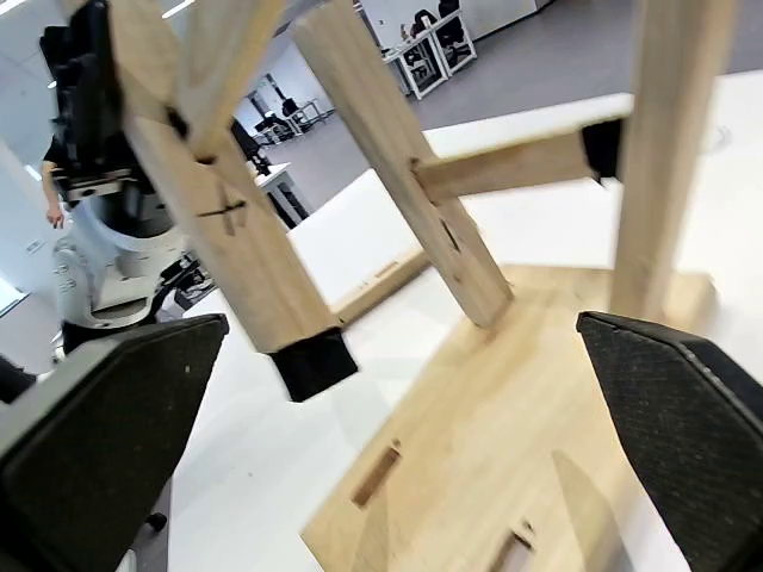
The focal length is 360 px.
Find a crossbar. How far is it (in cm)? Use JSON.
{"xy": [513, 165], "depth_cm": 18.0}
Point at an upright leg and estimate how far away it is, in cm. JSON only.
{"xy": [662, 155], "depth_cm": 12.6}
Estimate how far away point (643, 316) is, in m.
0.170
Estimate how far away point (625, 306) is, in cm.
17.4
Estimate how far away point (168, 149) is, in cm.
15.7
